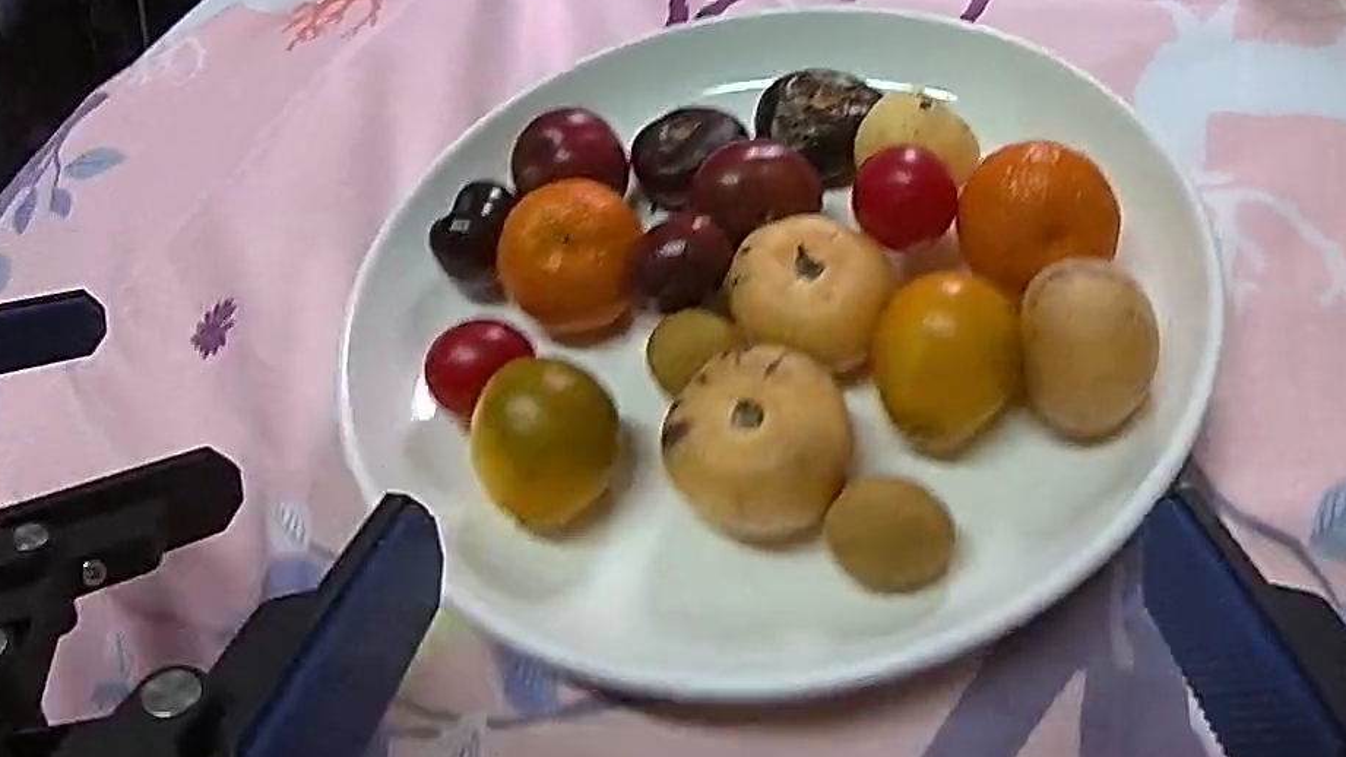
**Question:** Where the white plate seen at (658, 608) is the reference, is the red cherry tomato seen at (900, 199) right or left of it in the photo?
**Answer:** right

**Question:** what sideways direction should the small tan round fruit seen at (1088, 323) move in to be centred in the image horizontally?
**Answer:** left

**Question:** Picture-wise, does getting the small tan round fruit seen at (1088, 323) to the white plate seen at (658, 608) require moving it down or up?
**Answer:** down

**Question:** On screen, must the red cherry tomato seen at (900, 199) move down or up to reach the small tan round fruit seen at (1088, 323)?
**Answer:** down

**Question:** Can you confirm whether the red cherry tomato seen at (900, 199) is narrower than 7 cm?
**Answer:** yep

